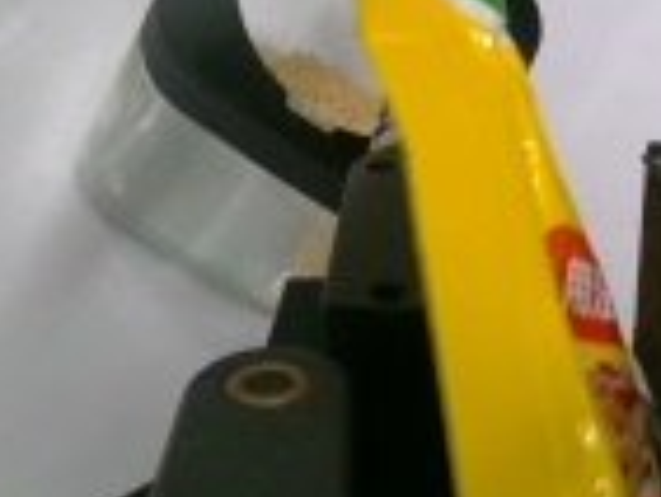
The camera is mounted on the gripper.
Is the separation between the point at 72,194 and the camera under 60 centimeters? Answer yes or no.
=> yes
does the camera sit more than 40 centimeters from the point at 67,494
Answer yes or no.
=> no
What's farther from the viewpoint: the point at 630,138 or the point at 307,143?
=> point at 630,138
how far is the point at 72,194 from the point at 133,438 in real life
Measure in centimeters.
=> 6.2
What is the distance between the camera and the point at 133,438, in centimeters?
=> 24.6
More than 43 centimeters between the camera and the point at 297,100? Answer yes or no.
=> no
